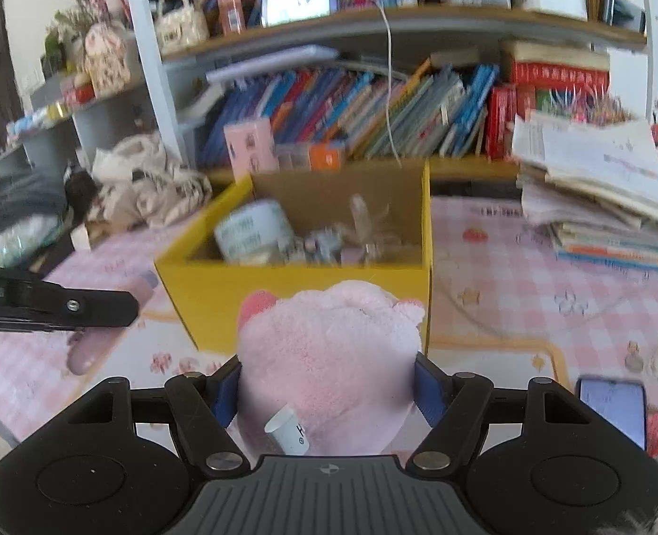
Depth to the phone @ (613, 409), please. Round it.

21 cm.

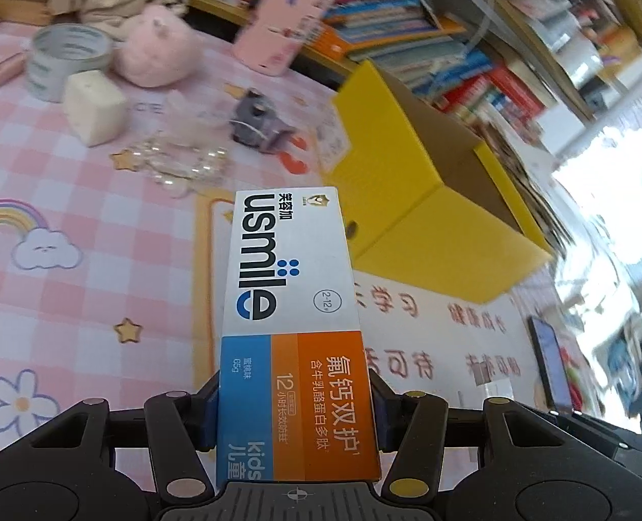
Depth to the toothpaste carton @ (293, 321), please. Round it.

12 cm.

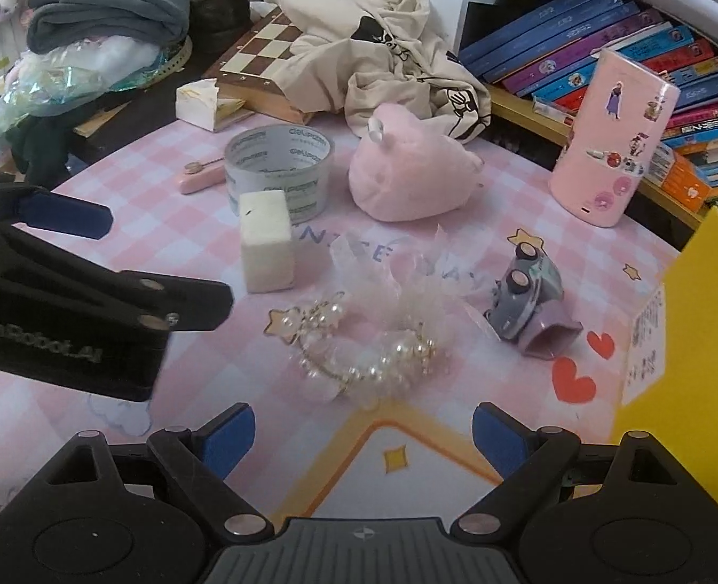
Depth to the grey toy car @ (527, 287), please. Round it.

21 cm.

